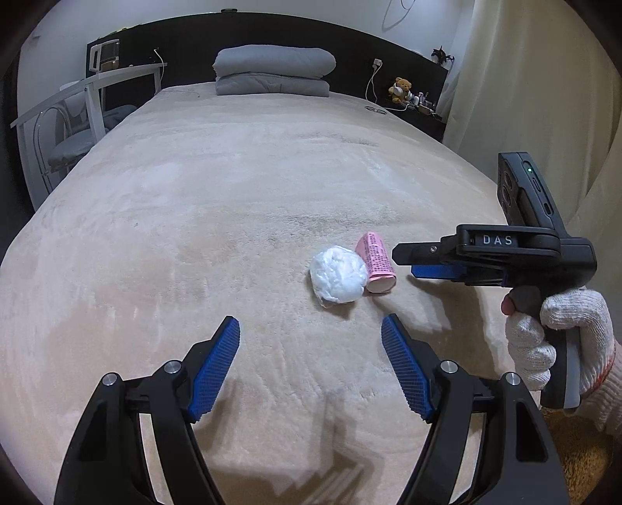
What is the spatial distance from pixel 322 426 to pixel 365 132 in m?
0.661

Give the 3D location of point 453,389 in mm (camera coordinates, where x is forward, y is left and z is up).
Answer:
(63, -48, -44)

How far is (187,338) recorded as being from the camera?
173 millimetres

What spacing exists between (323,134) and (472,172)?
0.661 metres

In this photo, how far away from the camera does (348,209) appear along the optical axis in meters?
0.320

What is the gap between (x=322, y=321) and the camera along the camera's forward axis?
213mm

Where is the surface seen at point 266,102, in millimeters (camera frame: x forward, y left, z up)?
(863, 196, 676)

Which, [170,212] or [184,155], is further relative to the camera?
[184,155]

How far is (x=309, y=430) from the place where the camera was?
0.149 metres

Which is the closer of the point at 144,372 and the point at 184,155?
the point at 144,372

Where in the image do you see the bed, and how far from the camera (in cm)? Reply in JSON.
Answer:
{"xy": [233, 175], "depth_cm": 33.9}

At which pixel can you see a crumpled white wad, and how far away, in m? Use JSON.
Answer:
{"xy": [338, 275], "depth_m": 0.205}

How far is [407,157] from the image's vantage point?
56.9 cm

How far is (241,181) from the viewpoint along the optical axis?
0.329 metres

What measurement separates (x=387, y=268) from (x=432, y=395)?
16.9 cm

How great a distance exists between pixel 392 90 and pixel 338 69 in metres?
0.513

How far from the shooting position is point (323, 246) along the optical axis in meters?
0.271

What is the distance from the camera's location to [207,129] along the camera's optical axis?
0.495 m

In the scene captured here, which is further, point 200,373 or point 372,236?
point 372,236
